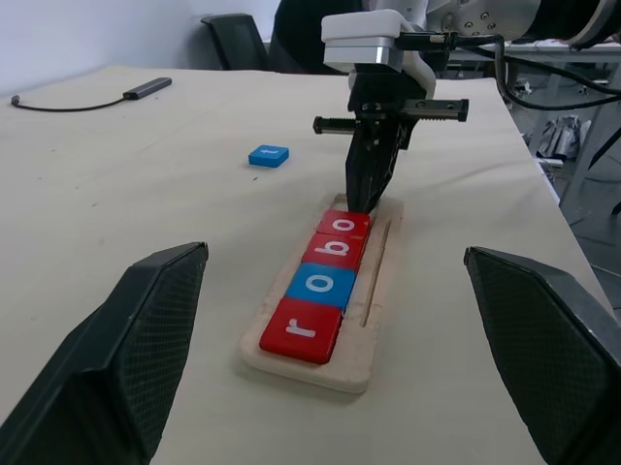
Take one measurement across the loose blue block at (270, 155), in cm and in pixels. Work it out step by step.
Physical size ≈ 3.7 cm
Opposite edges: (249, 154), (287, 157)
Apparent size = √((287 − 249)² + (157 − 154)²) = 38 px
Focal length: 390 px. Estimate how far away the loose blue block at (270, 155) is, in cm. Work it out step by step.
Distance from the camera = focal length × physical size / apparent size = 390 × 3.7 / 38 = 38.0 cm
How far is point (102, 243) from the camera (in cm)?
26.9
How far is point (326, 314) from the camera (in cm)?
19.3
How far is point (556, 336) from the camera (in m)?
0.067
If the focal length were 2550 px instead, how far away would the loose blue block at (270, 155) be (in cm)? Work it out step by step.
Distance from the camera = focal length × physical size / apparent size = 2550 × 3.7 / 38 = 248.3 cm
